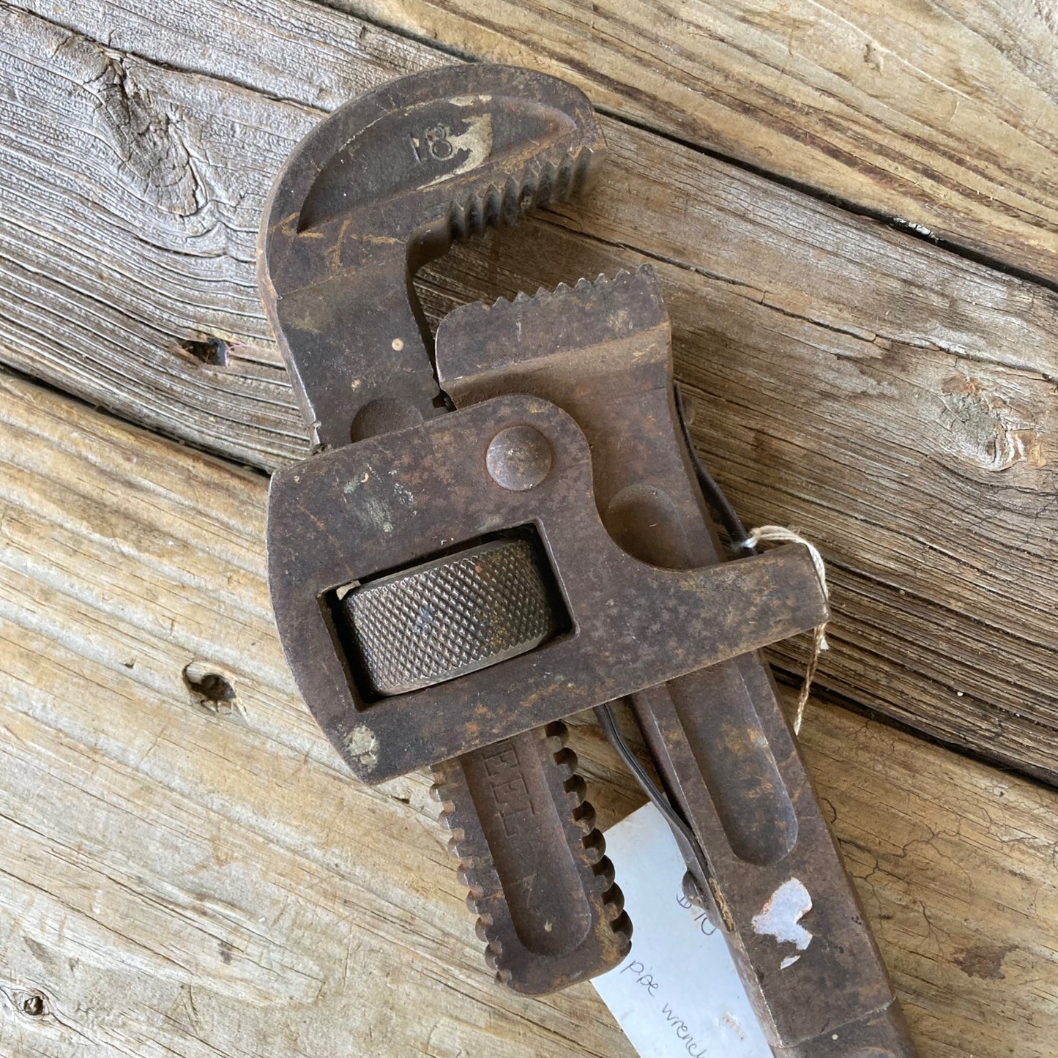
In this picture, how far from the camera is the serrated teeth on jaw at (520, 194)? Roughly is fine. -> Maybe 11in.
Compute the depth of the black wire at (608, 717) in camera coordinates. Roughly is fine. -> Close to 12in.
Estimate how far from the lens the white string tie at (820, 630) is. Roughly is fine. -> That's 11in.
Taking depth into account, what's the distance between the peeling paint flake at (786, 917) and the white string tie at (820, 630)? Roughly is fine. -> That's roughly 2in.
